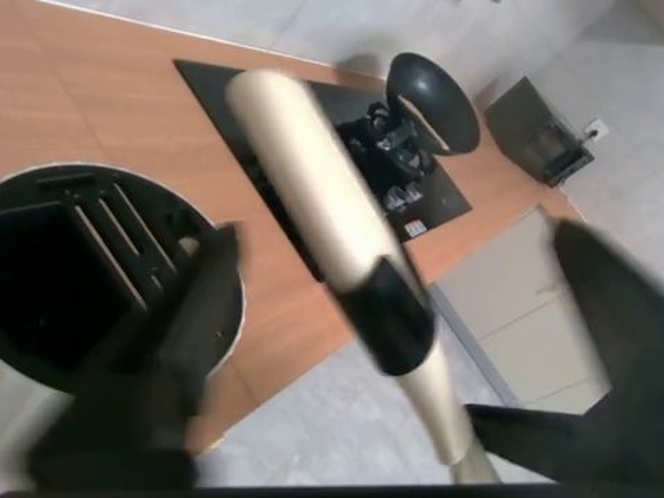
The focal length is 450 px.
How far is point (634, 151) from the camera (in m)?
1.606
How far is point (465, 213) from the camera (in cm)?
106.4
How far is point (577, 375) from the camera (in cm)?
186.4
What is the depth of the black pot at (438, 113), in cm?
98.5
